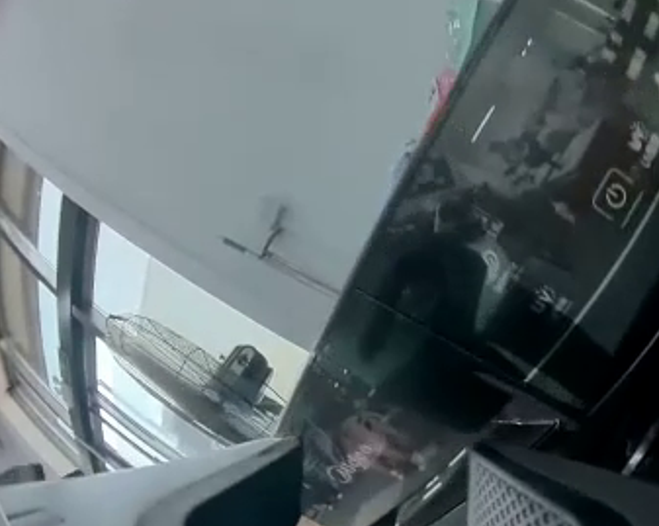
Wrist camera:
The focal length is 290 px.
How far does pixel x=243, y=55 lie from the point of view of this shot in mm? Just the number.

860

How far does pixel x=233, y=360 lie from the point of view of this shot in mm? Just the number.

844

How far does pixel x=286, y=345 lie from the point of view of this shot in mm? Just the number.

1293

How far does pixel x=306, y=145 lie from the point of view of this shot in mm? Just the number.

868

